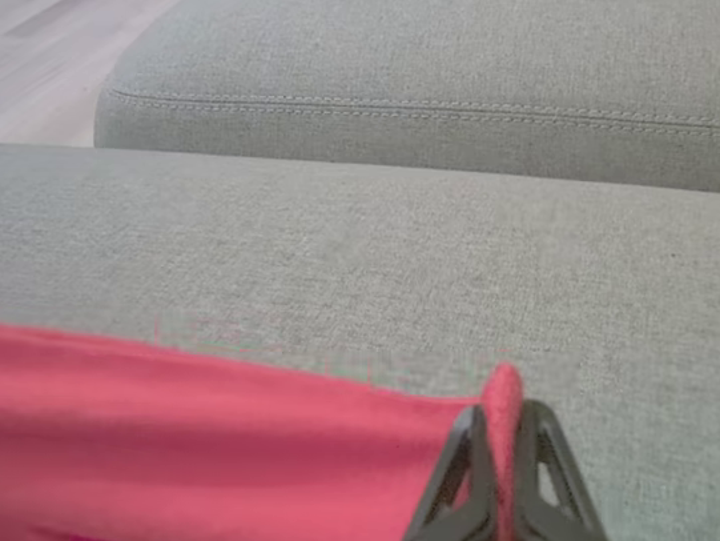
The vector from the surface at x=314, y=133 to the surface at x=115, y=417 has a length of 32.8 centimeters.
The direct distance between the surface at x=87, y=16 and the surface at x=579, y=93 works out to 166.4 centimeters.
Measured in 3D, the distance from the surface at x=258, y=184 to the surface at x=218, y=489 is 18.3 centimeters.
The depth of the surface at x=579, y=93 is 40.2 centimeters.
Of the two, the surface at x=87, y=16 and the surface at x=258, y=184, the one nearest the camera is the surface at x=258, y=184.
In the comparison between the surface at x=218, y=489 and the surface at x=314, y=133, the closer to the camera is the surface at x=218, y=489.
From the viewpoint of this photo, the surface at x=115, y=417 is 15.5 centimeters away.
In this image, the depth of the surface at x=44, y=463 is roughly 15.8 centimeters.
